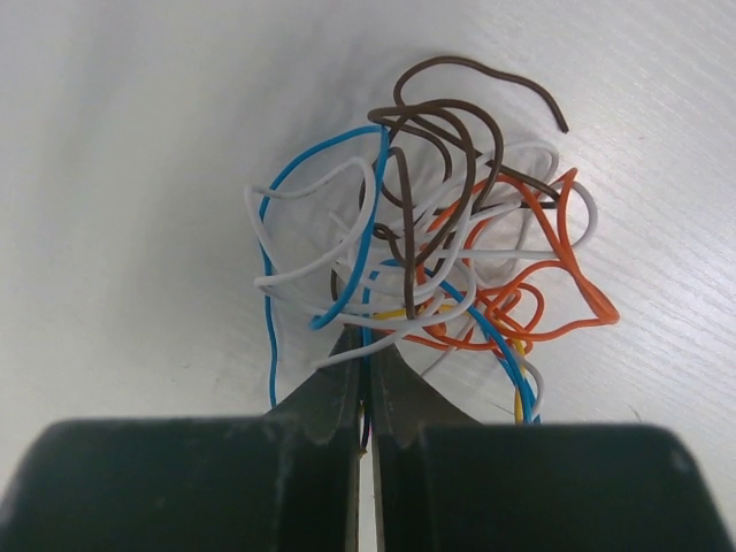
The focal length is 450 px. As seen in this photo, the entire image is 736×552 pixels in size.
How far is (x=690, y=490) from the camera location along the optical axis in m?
0.03

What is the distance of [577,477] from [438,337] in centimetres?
11.0

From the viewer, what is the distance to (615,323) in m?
0.14

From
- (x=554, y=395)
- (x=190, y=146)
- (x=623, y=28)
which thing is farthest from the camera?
(x=554, y=395)

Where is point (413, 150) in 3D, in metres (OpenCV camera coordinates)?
(0.012, -0.037, 0.127)

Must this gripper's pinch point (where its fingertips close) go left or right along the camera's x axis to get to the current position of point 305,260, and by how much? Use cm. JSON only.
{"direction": "left", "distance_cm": 1.9}

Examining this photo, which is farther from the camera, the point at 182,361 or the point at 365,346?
the point at 182,361

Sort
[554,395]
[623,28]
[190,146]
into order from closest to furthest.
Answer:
[623,28]
[190,146]
[554,395]

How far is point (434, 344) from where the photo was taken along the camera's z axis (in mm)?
148

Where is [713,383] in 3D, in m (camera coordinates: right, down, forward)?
(0.115, 0.034, 0.149)

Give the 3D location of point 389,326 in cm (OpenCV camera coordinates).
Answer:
(0.6, 1.3, 13.1)

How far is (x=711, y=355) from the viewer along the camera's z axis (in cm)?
14.4

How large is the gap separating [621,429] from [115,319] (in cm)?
16.5

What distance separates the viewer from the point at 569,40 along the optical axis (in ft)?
0.37

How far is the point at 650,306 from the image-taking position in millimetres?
139

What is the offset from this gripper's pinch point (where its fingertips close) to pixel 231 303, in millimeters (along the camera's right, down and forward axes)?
(-45, -11, 2)

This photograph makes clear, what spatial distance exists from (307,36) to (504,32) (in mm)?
50

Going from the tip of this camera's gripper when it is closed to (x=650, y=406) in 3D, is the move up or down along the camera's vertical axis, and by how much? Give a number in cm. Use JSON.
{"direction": "down", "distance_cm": 2.6}

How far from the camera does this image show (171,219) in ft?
0.46

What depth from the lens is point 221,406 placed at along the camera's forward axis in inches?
6.69

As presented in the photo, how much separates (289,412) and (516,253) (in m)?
0.08

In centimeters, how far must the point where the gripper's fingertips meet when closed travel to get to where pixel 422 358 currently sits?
2.2

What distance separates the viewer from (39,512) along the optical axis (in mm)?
30

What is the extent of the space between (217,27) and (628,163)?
11.7 cm

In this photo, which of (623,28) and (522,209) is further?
(522,209)

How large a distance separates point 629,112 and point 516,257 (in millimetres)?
47
